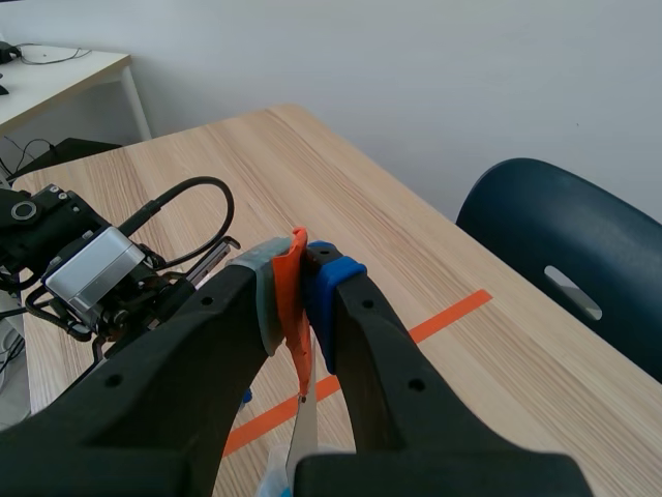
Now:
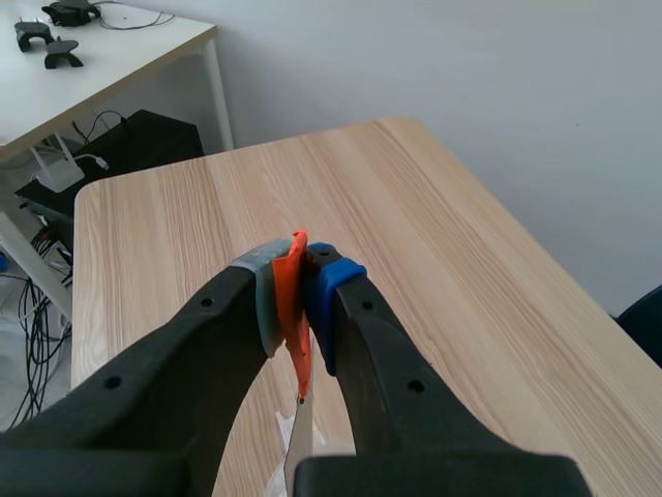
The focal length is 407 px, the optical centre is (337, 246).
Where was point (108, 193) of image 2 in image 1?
[41, 181]
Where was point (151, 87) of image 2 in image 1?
[76, 117]
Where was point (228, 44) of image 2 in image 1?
[142, 69]
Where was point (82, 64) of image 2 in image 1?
[8, 92]
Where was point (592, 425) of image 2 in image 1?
[417, 272]
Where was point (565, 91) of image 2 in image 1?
[415, 75]
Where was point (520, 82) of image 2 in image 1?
[382, 72]
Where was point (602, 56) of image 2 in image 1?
[433, 45]
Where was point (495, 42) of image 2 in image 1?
[356, 43]
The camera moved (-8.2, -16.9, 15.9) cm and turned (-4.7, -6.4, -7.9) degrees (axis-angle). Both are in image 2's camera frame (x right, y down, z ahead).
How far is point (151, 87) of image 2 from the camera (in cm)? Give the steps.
Same point in image 1: (76, 117)
Lens distortion: small
With the camera's turn undone = (76, 117) rotated by (4.7, 6.4, 7.9) degrees = (150, 57)
Shift in y = 57 - 87 = -30 px
Pixels from centre = 57 - 246 = -189 px
Depth = (focal length * move down - pixels from centre * move ahead) / shift = (407 * (-16.9) - (-189) * 15.9) / (-30) = (-6878.3 - (-3005.1)) / (-30) = -3873.2 / (-30) = 129.1 cm
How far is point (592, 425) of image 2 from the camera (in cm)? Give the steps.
Same point in image 1: (417, 272)
Lens distortion: small
With the camera's turn undone = (417, 272) rotated by (4.7, 6.4, 7.9) degrees = (463, 253)
Shift in y = 253 - 425 = -172 px
Pixels from centre = 253 - 246 = 7 px
Depth = (focal length * move down - pixels from centre * move ahead) / shift = (407 * (-16.9) - 7 * 15.9) / (-172) = (-6878.3 - 111.3) / (-172) = -6989.6 / (-172) = 40.6 cm
